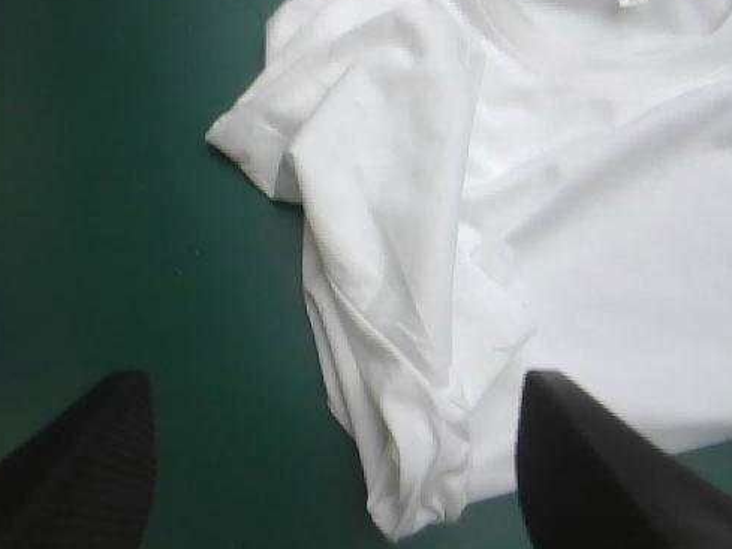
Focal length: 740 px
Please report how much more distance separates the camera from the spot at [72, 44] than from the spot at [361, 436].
0.054 m
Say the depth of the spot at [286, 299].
0.371 m
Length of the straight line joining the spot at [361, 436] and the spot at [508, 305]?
0.091 m
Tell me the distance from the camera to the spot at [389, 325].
0.331 m
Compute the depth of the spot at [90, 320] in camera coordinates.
0.366 m
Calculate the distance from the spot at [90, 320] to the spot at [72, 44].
0.155 m
